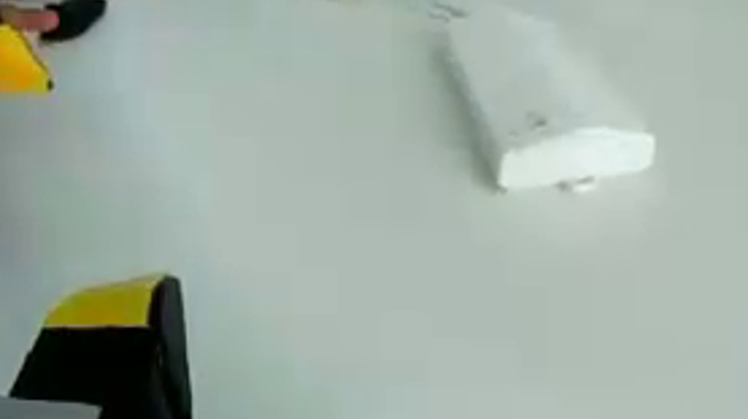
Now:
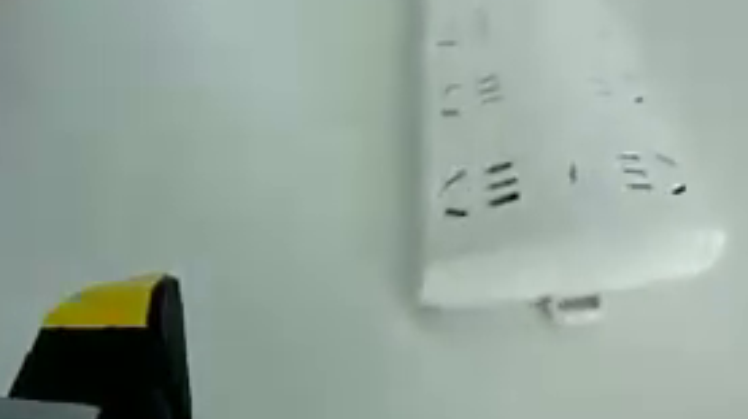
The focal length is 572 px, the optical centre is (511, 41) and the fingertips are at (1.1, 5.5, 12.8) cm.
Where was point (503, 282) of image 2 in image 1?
[542, 169]
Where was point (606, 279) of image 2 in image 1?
[594, 170]
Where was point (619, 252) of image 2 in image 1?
[600, 150]
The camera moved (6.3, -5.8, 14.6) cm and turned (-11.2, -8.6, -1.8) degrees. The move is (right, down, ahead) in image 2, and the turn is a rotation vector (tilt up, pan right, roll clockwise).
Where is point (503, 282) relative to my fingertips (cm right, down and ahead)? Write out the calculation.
Same point in image 1: (542, 169)
Lens distortion: significant, but it mostly cancels in the depth
Corrected for the turn = (542, 169) rotated by (11.2, 8.6, 1.8) degrees = (626, 58)
Shift in y = 58 − 282 = -224 px
Pixels from centre = 58 − 41 = 17 px
Depth = (focal length × move down − pixels from centre × move ahead) ÷ shift = (572 × (-5.8) − 17 × 14.6) ÷ (-224) = (-3317.6 − 248.2) ÷ (-224) = -3565.8 ÷ (-224) = 15.9 cm
Right of the camera ≈ -0.2 cm
Down from the camera ≈ 7.2 cm
From the fingertips = (right, down, depth) − fingertips = (-0.2, 7.2, 15.9) − (1.1, 5.5, 12.8) = (-1.3, 1.7, 3.1) cm
Between the fingers? no
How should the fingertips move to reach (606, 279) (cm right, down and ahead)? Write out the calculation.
Same point in image 1: (594, 170)
Lens distortion: significant, but it mostly cancels in the depth
Corrected for the turn = (594, 170) rotated by (11.2, 8.6, 1.8) degrees = (679, 62)
Shift in y = 62 − 279 = -217 px
Pixels from centre = 62 − 41 = 21 px
Depth = (focal length × move down − pixels from centre × move ahead) ÷ shift = (572 × (-5.8) − 21 × 14.6) ÷ (-217) = (-3317.6 − 306.6) ÷ (-217) = -3624.2 ÷ (-217) = 16.7 cm
Right of the camera ≈ 3.0 cm
Down from the camera ≈ 7.5 cm
From the fingertips = (right, down, depth) − fingertips = (3.0, 7.5, 16.7) − (1.1, 5.5, 12.8) = (1.9, 2.0, 3.9) cm
Between the fingers? no
